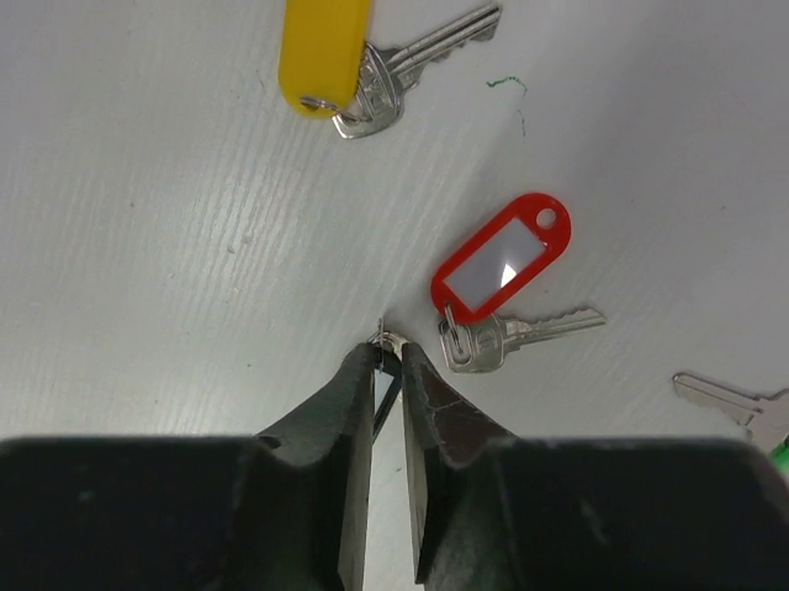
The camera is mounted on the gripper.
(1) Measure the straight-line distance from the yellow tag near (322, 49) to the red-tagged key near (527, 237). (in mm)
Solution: 78 mm
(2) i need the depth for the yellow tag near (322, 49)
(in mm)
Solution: 129 mm
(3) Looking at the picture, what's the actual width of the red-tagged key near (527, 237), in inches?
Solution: 0.9 in
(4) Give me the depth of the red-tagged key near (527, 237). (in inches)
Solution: 5.7 in
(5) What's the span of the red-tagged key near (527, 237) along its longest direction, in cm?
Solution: 4.8 cm
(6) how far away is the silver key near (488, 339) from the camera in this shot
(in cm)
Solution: 15.7 cm
